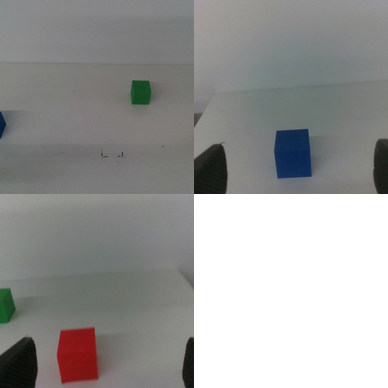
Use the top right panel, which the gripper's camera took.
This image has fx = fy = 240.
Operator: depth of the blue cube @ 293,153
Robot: Somewhere near 13.3 in.
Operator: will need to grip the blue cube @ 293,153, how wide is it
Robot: It measures about 1.9 in.
